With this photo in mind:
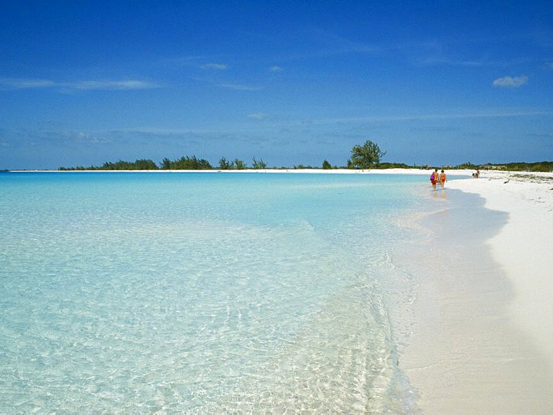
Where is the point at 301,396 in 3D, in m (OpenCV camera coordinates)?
(0.19, 1.47, 3.16)

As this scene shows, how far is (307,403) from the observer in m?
3.07

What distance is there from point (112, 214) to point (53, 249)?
21.1ft

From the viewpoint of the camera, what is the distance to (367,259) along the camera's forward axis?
24.8 ft

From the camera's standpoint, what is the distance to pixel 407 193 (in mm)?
24647

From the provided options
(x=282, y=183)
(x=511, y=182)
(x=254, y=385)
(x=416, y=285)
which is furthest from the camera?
(x=282, y=183)

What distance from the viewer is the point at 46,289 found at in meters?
5.86

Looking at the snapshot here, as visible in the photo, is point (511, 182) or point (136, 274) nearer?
point (136, 274)

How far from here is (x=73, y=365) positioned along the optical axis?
368 cm

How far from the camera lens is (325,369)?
3.59 meters

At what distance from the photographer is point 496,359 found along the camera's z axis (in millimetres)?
3532

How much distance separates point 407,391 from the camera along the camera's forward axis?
10.4 feet

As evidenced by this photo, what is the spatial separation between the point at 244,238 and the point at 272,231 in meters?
1.23

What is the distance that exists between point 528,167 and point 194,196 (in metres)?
60.8

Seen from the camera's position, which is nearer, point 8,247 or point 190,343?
point 190,343

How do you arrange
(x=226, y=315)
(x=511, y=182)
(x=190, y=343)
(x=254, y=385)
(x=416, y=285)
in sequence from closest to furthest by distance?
(x=254, y=385)
(x=190, y=343)
(x=226, y=315)
(x=416, y=285)
(x=511, y=182)

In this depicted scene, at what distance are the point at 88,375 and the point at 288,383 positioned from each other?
5.68ft

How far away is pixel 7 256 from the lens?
7965mm

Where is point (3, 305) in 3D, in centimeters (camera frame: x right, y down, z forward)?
(-355, 127, 522)

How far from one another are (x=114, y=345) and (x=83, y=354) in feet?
0.95

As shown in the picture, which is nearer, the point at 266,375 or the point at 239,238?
the point at 266,375

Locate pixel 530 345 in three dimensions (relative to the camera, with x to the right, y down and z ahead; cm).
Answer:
(230, 125, 374)

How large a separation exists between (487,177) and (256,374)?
151 ft
